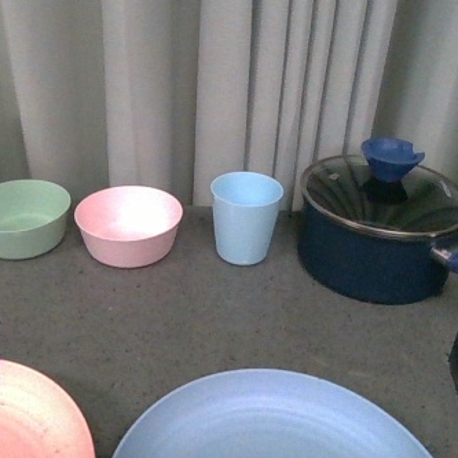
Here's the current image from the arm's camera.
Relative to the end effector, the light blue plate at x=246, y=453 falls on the right.
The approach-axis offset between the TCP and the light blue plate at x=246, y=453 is 6.9 in.
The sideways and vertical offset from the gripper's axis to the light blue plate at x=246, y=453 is 1.7 in to the right and 10.6 in down.
